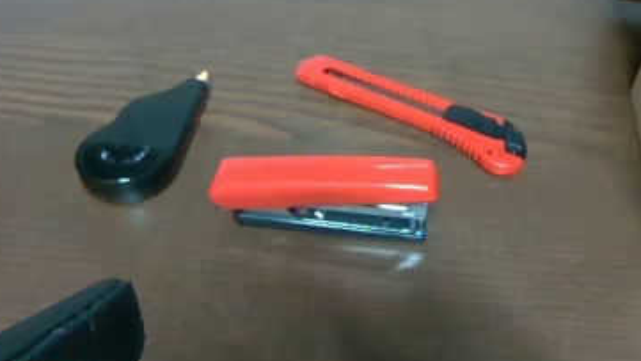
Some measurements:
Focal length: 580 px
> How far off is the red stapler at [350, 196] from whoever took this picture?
25.5 cm
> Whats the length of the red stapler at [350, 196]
10.0 cm
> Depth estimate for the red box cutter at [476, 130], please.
32.0 cm
